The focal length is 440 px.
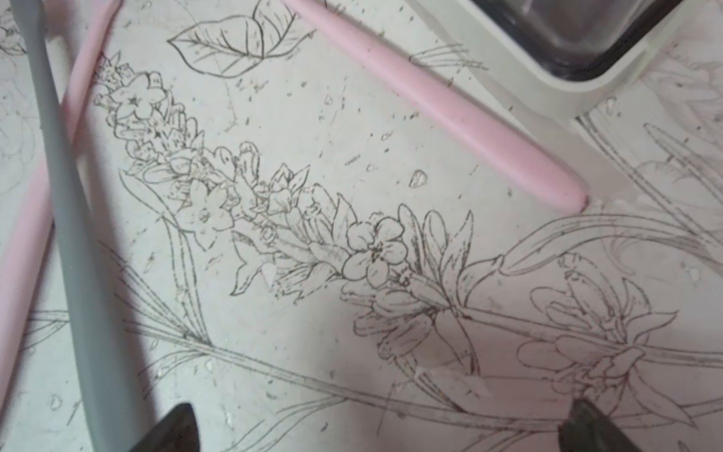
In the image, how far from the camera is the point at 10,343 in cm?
15.6

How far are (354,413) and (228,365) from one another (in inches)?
1.68

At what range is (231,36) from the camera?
16.9 centimetres

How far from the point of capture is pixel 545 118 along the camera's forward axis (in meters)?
0.15

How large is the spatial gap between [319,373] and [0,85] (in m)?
0.17

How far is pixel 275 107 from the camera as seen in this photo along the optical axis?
0.529 ft

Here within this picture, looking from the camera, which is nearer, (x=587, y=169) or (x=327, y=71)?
(x=587, y=169)

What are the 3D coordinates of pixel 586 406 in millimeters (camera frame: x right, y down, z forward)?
(47, 35, 93)

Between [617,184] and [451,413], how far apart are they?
85mm

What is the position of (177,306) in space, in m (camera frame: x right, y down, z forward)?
(-0.061, 0.024, 0.153)

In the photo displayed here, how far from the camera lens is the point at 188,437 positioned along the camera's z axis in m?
0.10

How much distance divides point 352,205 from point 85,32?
0.438 feet

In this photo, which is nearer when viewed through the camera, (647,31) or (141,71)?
(647,31)

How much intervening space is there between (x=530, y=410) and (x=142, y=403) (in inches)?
4.72

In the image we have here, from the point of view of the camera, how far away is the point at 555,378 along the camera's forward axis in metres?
0.13

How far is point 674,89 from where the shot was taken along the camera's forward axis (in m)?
0.14

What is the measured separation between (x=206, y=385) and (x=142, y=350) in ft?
0.08

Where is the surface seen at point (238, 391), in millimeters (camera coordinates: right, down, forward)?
(-38, 48, 145)

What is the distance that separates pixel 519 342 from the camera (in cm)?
13.5

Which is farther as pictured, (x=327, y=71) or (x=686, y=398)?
(x=327, y=71)

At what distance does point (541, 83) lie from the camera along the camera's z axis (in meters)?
0.13
